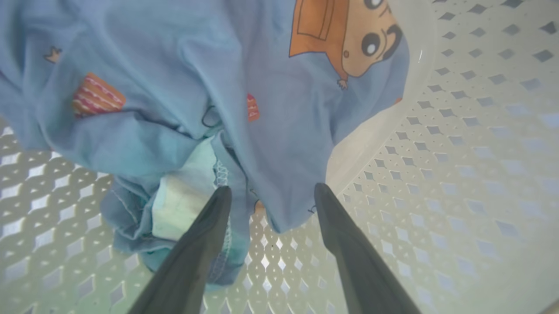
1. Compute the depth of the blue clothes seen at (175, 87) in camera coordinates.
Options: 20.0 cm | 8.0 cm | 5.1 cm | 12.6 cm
8.0 cm
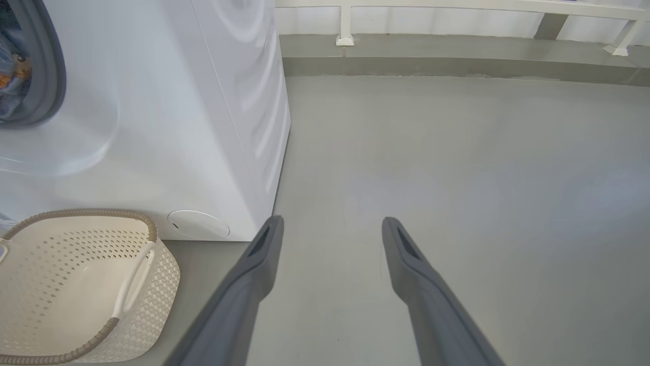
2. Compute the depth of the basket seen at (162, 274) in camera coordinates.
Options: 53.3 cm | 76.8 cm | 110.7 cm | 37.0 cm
37.0 cm
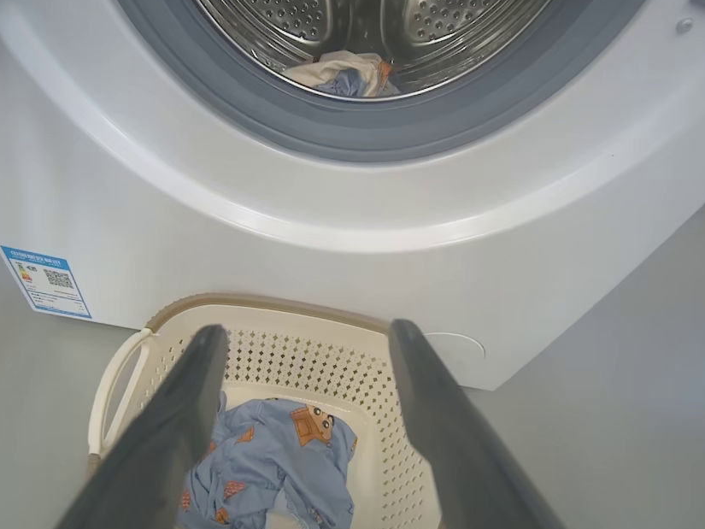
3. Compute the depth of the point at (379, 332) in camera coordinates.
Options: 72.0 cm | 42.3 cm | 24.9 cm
42.3 cm
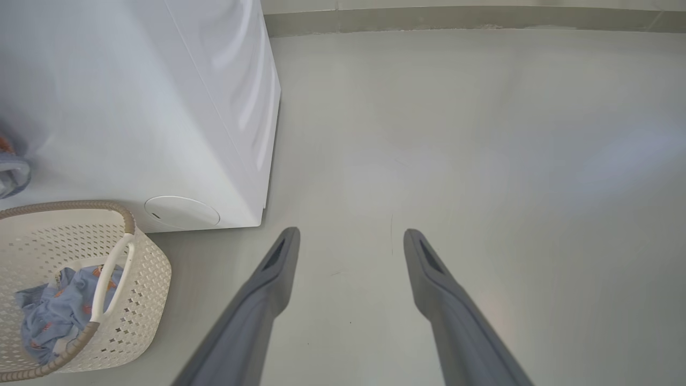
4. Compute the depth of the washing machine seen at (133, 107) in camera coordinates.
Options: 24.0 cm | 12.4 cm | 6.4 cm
24.0 cm
